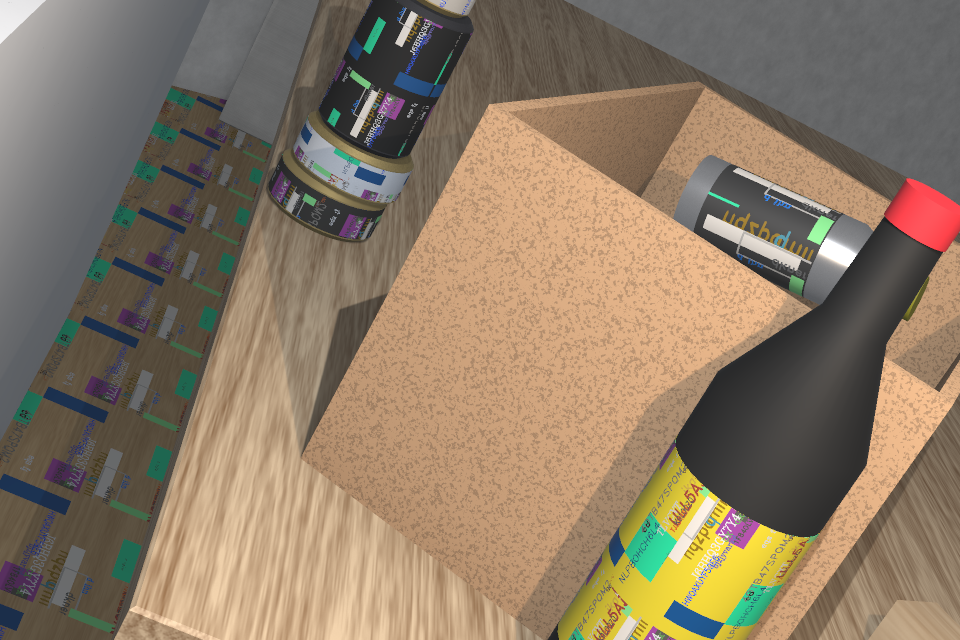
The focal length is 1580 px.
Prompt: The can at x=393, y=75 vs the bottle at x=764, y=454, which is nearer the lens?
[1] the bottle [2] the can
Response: 1

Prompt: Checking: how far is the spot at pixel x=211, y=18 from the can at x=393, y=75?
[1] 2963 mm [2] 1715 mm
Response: 1

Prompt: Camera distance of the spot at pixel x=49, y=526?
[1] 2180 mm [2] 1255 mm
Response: 1

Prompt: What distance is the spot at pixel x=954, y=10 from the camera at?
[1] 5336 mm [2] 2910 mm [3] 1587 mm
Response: 1

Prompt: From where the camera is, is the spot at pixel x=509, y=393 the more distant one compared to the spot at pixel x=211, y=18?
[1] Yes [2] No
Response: 2

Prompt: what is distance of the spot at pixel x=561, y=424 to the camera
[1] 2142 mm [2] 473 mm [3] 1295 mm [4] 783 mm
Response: 4

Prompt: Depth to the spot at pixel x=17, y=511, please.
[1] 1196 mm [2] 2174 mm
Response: 2

